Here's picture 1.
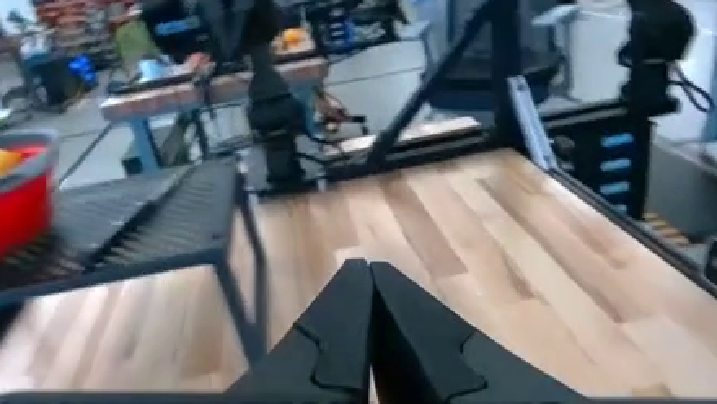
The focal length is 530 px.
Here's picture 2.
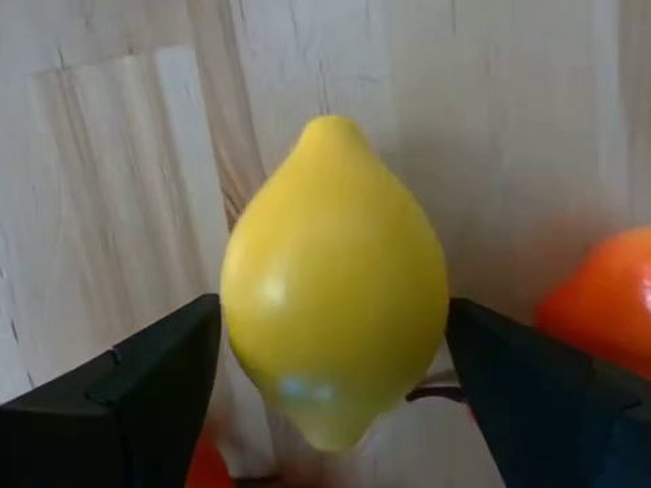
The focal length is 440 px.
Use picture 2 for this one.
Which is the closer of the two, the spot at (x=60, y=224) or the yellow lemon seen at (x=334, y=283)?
the yellow lemon seen at (x=334, y=283)
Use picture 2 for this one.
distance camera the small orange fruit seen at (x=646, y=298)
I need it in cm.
8.8 cm
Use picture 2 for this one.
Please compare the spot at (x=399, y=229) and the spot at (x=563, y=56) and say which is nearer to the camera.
the spot at (x=399, y=229)
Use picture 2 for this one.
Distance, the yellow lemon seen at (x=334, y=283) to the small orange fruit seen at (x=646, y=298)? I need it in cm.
6.2 cm
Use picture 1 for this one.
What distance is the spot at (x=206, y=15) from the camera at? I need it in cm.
48.8 cm
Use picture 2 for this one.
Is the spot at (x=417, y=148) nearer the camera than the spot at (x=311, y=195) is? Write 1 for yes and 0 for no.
0
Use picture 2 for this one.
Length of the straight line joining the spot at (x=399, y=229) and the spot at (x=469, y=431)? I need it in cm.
7.0 cm
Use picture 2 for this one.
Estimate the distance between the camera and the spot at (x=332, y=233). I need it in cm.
7.7 cm
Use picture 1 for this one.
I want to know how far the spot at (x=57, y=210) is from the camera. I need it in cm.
52.9 cm
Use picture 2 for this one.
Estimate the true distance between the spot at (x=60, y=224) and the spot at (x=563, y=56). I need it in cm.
12.9 cm
